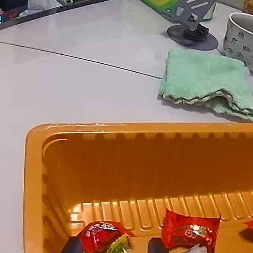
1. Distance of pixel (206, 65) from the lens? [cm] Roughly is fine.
43 centimetres
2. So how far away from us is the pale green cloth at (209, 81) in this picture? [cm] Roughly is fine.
40 centimetres
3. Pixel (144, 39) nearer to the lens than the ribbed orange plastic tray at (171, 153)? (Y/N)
N
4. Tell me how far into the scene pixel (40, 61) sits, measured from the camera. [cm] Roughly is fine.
43 centimetres
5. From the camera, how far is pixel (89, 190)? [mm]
268 millimetres
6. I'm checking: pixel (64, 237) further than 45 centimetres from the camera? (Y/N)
N
